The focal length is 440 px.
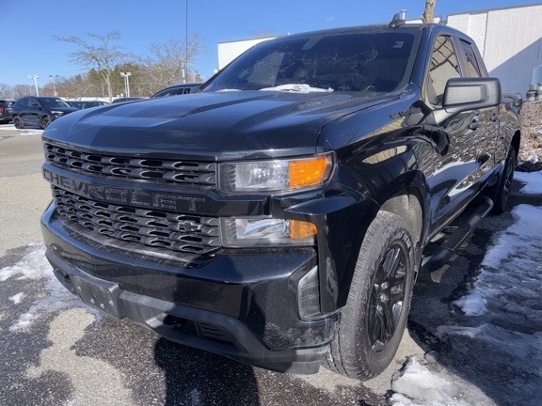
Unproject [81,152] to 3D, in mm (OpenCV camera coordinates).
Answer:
(-908, -241, 2127)

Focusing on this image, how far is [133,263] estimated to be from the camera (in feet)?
6.28

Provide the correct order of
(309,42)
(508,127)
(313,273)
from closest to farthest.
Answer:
(313,273) < (309,42) < (508,127)

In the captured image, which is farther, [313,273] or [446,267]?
[446,267]

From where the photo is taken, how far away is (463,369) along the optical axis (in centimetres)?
235

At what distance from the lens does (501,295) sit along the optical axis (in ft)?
10.5

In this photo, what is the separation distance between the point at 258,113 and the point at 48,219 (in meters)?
1.43

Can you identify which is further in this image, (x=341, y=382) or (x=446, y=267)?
(x=446, y=267)

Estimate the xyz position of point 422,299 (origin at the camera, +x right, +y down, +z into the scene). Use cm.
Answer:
(110, 70, 320)

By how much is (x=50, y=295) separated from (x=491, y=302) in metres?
3.18

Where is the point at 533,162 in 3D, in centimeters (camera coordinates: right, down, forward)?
(441, -69, 741)

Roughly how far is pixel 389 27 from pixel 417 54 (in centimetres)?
50

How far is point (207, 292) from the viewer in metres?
1.75

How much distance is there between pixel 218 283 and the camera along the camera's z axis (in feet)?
5.62

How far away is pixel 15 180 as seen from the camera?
25.5 ft

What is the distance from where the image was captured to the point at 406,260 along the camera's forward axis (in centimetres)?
240

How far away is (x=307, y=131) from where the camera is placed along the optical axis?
1.76 metres

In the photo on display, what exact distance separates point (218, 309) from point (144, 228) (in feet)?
1.67

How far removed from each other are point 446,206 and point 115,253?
2.25m

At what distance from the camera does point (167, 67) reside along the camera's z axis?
3859 centimetres

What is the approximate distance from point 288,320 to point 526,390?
1.38 metres

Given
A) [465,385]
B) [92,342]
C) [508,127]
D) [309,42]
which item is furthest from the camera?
[508,127]

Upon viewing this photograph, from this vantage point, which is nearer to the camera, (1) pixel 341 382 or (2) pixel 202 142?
(2) pixel 202 142
